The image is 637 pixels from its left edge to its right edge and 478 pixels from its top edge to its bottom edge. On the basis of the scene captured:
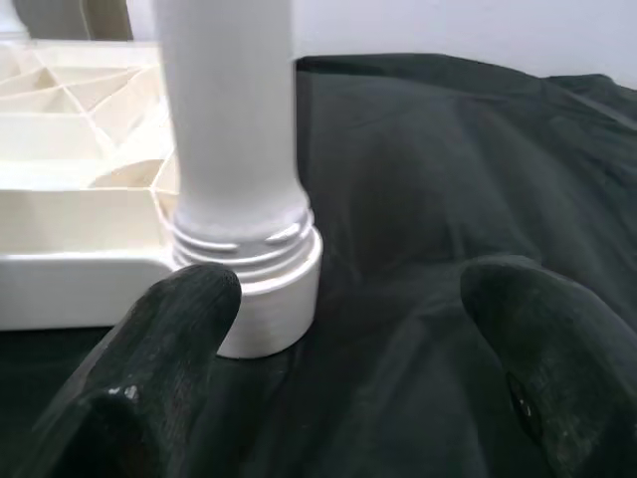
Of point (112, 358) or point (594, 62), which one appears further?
point (594, 62)

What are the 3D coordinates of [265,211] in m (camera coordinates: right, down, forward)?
(-0.018, -0.007, 0.133)

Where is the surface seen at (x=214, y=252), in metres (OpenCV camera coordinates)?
(-0.035, 0.006, 0.134)

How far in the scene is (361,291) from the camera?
0.621 ft

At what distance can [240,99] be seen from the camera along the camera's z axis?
112 millimetres

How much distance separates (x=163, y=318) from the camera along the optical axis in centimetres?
7.0

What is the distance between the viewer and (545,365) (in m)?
0.07

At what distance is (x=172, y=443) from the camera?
64 millimetres

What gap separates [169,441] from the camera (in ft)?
0.21

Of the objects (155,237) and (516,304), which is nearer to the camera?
(516,304)

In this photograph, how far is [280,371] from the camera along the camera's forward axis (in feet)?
0.51

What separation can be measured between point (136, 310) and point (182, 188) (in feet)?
0.22

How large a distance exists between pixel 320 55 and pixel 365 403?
1.582 ft

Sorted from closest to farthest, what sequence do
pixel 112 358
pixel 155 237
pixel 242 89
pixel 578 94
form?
pixel 112 358 → pixel 242 89 → pixel 155 237 → pixel 578 94

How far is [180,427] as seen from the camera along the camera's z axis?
0.219 ft

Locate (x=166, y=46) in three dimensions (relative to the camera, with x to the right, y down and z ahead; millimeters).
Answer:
(-41, -50, 107)

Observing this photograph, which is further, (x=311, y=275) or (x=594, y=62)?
(x=594, y=62)

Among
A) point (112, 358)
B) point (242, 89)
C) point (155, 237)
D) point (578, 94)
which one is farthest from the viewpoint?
point (578, 94)

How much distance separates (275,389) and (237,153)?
8.7cm

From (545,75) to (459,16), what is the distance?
0.471 feet

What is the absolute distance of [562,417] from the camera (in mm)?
64
